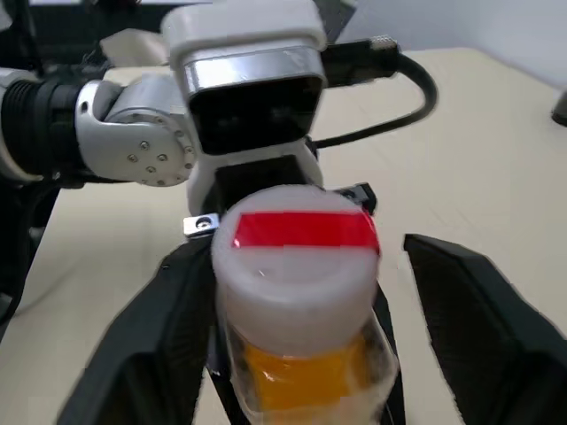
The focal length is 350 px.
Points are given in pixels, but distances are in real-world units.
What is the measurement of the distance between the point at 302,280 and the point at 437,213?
11.52 inches

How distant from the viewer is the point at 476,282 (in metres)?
0.07

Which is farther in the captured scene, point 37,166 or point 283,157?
point 37,166

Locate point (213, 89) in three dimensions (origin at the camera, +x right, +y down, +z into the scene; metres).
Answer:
(-0.017, -0.032, 0.090)

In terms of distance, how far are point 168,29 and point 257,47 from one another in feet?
0.08

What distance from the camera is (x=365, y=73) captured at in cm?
11.6

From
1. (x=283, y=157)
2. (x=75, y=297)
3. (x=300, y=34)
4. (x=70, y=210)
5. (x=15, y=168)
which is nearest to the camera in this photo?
(x=300, y=34)

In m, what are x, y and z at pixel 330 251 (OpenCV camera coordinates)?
(0.012, 0.008, 0.077)

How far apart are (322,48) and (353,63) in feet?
0.05

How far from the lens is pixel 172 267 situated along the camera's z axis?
7.9 centimetres

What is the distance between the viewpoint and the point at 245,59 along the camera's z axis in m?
0.09

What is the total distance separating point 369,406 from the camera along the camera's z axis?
0.292ft

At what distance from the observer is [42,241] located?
11.72 inches

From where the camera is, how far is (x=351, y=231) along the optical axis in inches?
3.13

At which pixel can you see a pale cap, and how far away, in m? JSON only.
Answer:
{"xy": [296, 257], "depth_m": 0.076}

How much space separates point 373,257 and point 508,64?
2.481 feet

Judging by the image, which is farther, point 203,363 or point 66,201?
point 66,201

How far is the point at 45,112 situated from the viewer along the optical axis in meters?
0.19
